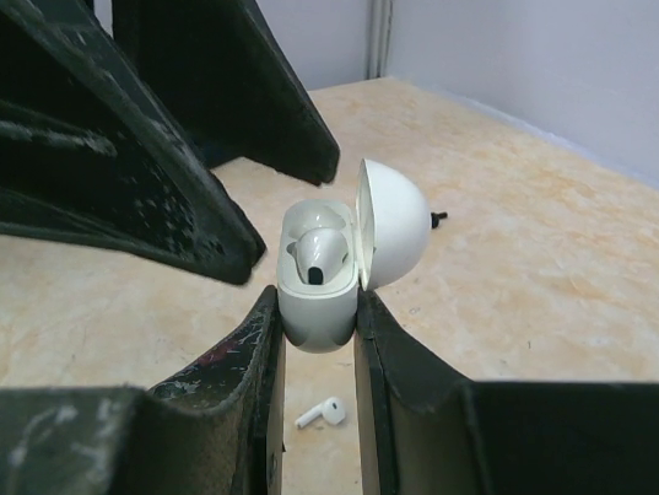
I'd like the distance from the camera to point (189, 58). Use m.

The estimated depth of point (189, 58) from the camera is 0.139 m.

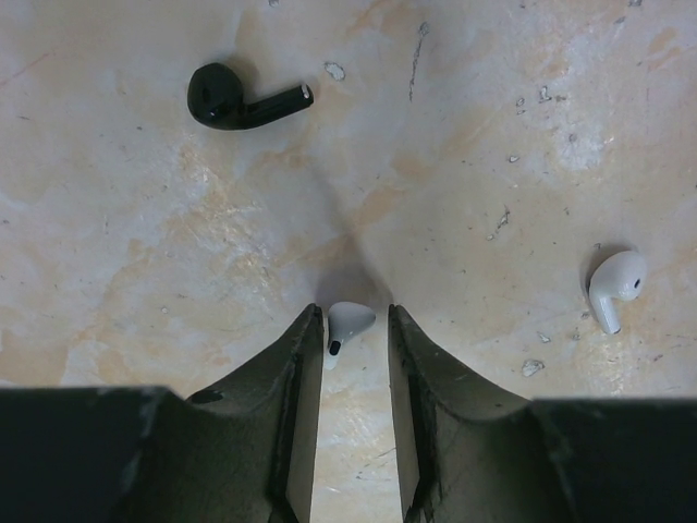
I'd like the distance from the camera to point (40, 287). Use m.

The estimated depth of point (40, 287) from the camera is 0.151 m.

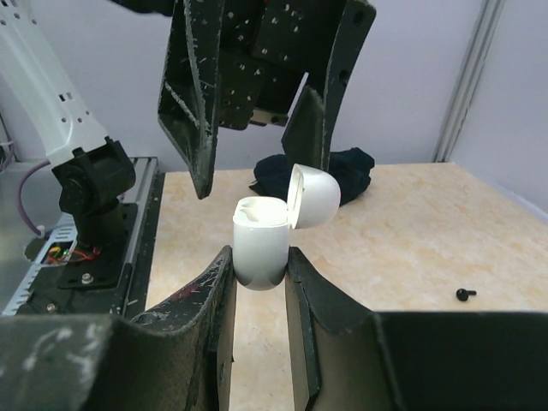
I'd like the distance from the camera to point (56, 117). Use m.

The estimated depth of point (56, 117) from the camera is 0.384 m.

